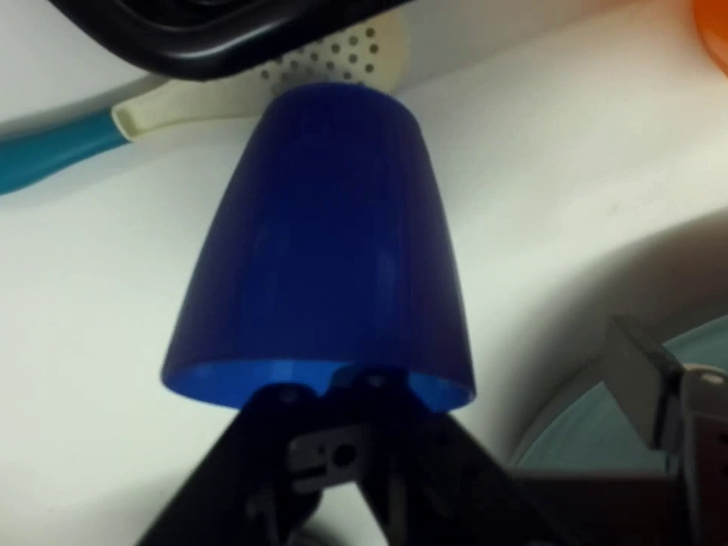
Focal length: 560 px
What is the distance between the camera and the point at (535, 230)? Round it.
20 centimetres
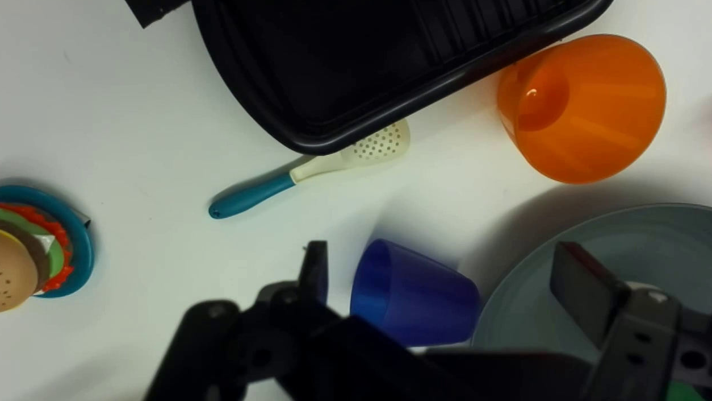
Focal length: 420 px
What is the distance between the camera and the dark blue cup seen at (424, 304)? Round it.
28 centimetres
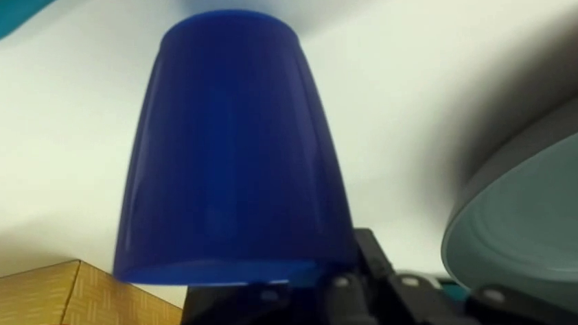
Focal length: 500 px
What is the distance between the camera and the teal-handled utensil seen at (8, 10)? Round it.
18 centimetres
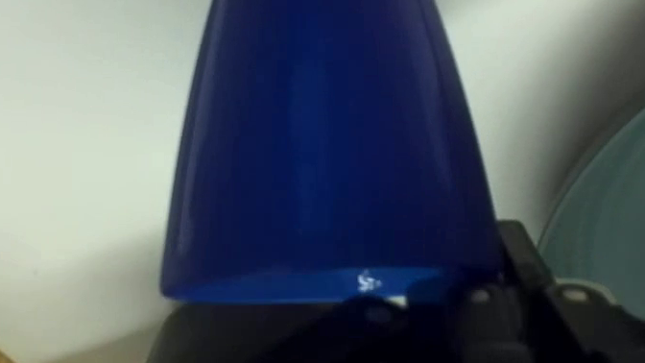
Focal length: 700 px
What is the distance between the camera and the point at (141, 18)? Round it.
23 centimetres
